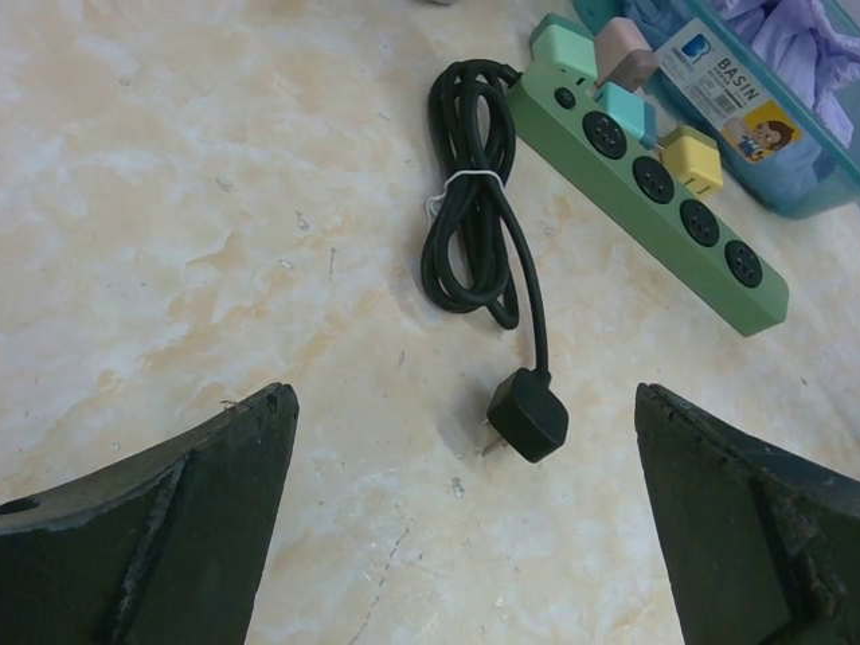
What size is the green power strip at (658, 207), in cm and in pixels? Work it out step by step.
Real size ≈ 24.5 cm
Edges: (519, 82), (783, 319)
Apparent size = √((783 - 519)² + (319 - 82)²) = 355 px
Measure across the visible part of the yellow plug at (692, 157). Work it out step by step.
Real size ≈ 5.5 cm
Edges: (669, 134), (721, 185)
Apparent size = √((721 - 669)² + (185 - 134)²) = 73 px
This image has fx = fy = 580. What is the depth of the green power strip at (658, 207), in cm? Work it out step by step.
Distance = focal length × real size / apparent size = 580 × 24.5 / 355 = 40.0 cm
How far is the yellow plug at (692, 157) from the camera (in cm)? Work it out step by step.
Distance = focal length × real size / apparent size = 580 × 5.5 / 73 = 43.7 cm
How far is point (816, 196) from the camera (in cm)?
49.4
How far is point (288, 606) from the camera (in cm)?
21.5
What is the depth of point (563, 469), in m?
0.300
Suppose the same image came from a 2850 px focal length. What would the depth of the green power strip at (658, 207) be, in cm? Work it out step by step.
Distance = focal length × real size / apparent size = 2850 × 24.5 / 355 = 196.7 cm
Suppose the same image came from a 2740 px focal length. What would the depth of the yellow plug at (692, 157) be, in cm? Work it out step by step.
Distance = focal length × real size / apparent size = 2740 × 5.5 / 73 = 206.4 cm
